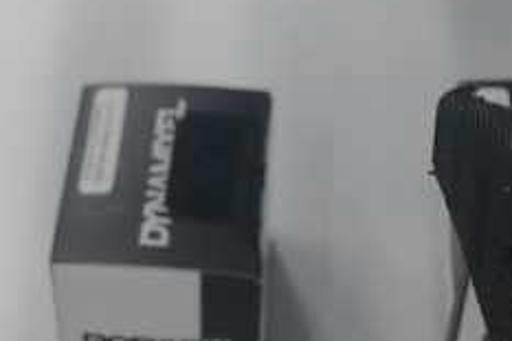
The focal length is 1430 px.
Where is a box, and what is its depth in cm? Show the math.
Pixel: (161, 251)
Edges: (56, 241), (263, 248)
Apparent span = √((263 − 56)² + (248 − 241)²) = 207 px
True span ≈ 4.6 cm
Distance = focal length × true span / apparent span = 1430 × 4.6 / 207 = 31.8 cm
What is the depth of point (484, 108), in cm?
14.3
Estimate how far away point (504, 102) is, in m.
0.346
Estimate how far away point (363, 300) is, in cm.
37.4
